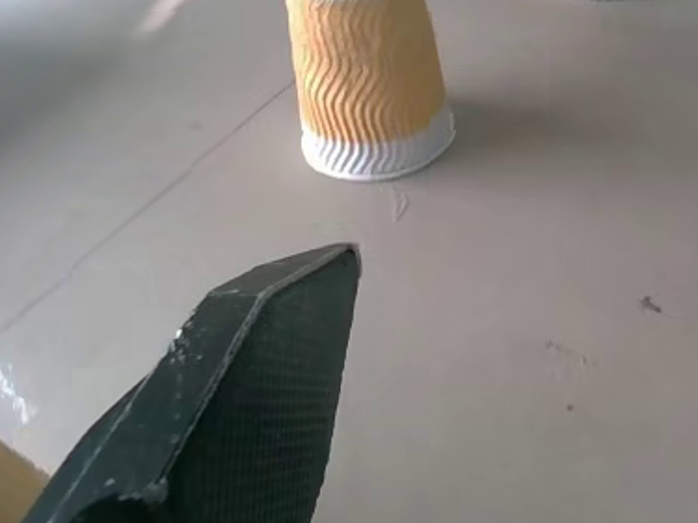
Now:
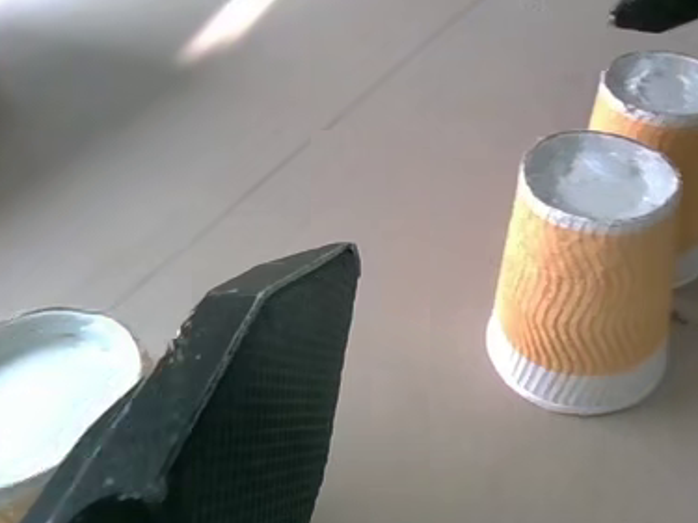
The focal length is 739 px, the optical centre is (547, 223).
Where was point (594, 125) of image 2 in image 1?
hidden
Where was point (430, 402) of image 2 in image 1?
[359, 420]
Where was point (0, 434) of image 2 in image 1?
out of view
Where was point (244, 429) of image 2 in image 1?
on the gripper
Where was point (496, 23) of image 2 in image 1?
out of view
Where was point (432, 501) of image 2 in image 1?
out of view
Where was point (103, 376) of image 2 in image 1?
out of view
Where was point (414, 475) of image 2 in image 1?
[337, 510]
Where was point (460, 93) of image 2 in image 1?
hidden
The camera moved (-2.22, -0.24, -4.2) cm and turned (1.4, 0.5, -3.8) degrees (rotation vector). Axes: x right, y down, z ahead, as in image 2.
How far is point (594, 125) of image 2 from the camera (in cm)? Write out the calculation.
Same point in image 1: hidden, so can't triangulate
Estimated depth ≈ 30.6 cm
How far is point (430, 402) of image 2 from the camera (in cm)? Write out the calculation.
Same point in image 1: (359, 420)
Lens distortion: small
Without the rotation = (359, 420) rotated by (-1.4, -0.5, 3.8) degrees = (337, 427)
Disparity in x = 337 - 430 = -93 px
Pixels from centre = 337 - 547 = -210 px
Depth = (focal length * move right - pixels from centre * move ahead) / disparity = (739 * (-2.22) - (-210) * (-4.2)) / (-93) = (-1640.58 - 882) / (-93) = -2522.58 / (-93) = 27.1 cm
